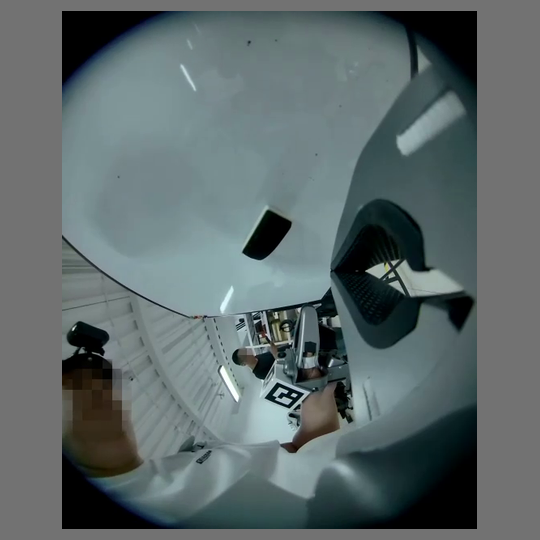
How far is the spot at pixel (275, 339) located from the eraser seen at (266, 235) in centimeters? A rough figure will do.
About 262 centimetres
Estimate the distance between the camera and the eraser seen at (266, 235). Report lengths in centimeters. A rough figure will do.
About 24 centimetres
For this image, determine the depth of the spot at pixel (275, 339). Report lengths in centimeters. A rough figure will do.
About 235 centimetres
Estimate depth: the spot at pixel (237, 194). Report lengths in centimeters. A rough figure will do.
About 18 centimetres
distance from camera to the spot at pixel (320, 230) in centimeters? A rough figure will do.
About 27 centimetres
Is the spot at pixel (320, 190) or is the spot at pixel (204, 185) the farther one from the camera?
The spot at pixel (320, 190)
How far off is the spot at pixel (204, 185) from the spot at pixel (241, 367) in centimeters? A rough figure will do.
About 399 centimetres
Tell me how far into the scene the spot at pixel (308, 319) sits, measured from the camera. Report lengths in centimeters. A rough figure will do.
About 20 centimetres
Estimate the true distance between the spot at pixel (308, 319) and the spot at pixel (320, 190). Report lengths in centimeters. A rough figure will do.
About 23 centimetres
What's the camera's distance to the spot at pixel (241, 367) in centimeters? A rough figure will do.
About 282 centimetres
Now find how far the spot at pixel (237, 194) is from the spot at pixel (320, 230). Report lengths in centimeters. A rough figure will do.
About 20 centimetres
